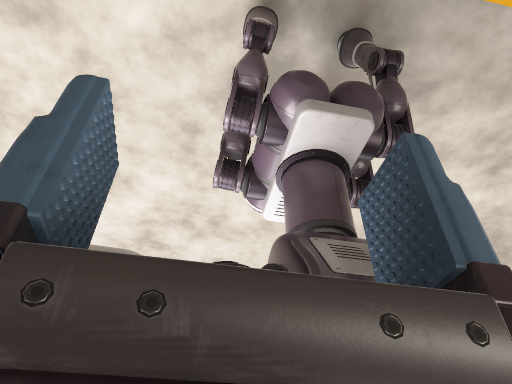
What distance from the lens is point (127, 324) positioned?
5.8 cm

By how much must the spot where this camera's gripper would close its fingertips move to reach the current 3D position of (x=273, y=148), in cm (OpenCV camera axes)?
(4.7, -9.8, 82.4)

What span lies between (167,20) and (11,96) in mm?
760

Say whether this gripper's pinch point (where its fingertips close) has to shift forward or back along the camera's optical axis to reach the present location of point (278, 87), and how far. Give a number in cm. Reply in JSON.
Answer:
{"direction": "forward", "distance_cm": 74.7}

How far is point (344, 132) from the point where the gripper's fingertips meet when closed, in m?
0.765

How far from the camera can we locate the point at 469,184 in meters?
1.871

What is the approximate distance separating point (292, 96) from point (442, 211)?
30.95 inches

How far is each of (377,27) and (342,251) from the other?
1.013m

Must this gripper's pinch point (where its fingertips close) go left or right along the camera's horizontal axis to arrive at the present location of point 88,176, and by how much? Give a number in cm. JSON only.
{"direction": "left", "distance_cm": 4.5}

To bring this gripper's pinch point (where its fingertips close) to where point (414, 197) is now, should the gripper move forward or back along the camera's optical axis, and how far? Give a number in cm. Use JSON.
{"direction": "back", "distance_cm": 2.0}

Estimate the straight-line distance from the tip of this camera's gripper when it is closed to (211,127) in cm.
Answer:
151.2

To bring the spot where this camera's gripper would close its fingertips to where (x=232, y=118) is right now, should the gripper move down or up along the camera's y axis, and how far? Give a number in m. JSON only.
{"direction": "up", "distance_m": 0.165}

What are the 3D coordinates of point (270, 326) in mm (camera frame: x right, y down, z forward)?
(2, 23, 62)

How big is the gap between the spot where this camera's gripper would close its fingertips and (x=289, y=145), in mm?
770

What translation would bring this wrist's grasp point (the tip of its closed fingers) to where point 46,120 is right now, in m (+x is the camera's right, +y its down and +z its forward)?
(-0.052, -0.003, -0.038)

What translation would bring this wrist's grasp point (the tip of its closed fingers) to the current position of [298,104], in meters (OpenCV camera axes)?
(0.100, -0.188, 0.722)

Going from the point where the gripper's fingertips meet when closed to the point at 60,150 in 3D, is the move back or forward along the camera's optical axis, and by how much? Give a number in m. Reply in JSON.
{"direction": "back", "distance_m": 0.043}

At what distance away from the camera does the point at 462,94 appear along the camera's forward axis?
4.819 feet

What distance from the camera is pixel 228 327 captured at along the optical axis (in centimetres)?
6.1

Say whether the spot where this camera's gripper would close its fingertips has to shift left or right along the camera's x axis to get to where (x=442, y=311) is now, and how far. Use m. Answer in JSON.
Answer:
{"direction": "right", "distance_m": 0.037}
